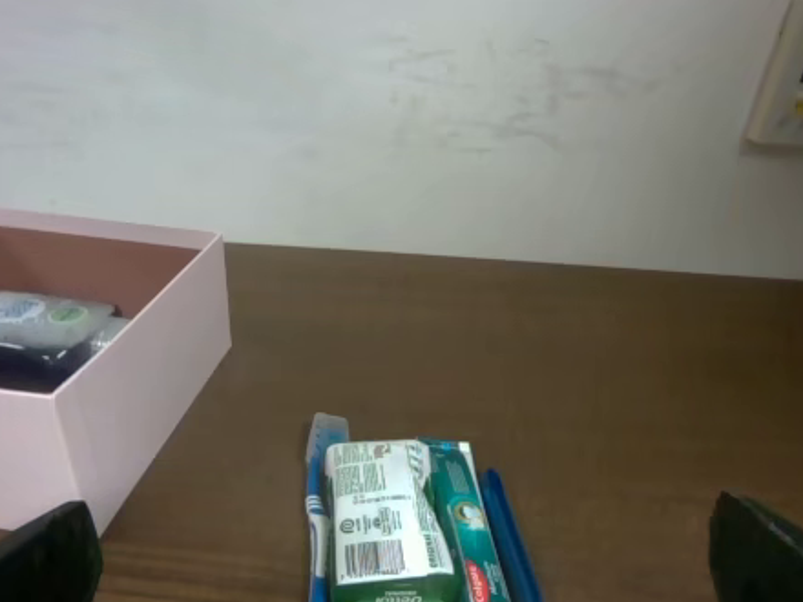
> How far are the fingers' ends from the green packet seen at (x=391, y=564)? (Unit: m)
0.174m
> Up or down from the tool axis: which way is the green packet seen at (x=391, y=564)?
down
